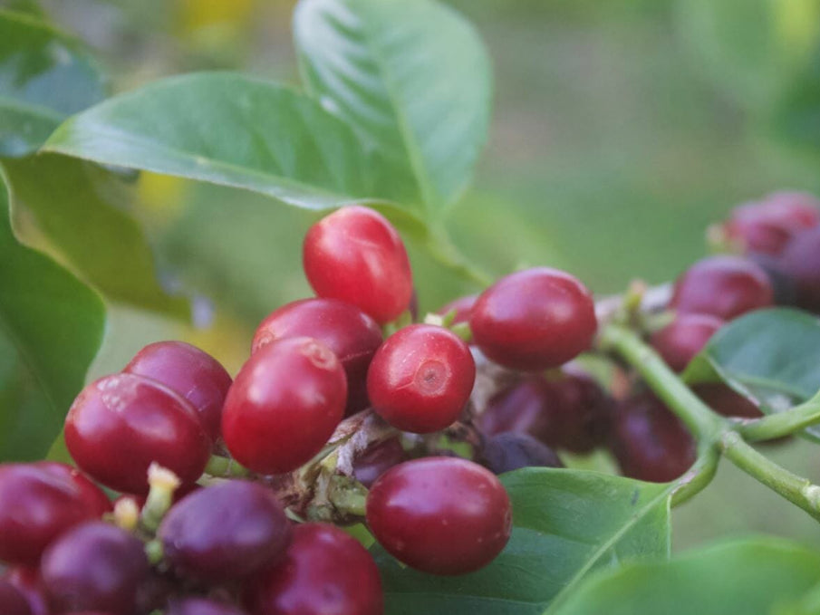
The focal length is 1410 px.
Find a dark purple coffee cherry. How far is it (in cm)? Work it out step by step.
Location: (225, 532)
Edge pixels: (164, 543), (285, 519)
Size in the image = √((285 - 164)² + (543 - 519)²) = 123 px
Physical size ≈ 1.2 cm
Depth = focal length · physical size / size in the image = 1410 · 1.2 / 123 = 13.8 cm
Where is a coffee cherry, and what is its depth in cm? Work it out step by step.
Location: (439, 514)
Edge pixels: (368, 504), (510, 524)
Size in the image = √((510 - 368)² + (524 - 504)²) = 143 px
Physical size ≈ 1.5 cm
Depth = focal length · physical size / size in the image = 1410 · 1.5 / 143 = 14.8 cm
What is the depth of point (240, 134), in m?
0.21
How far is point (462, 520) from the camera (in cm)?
14.9
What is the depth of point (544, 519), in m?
0.17
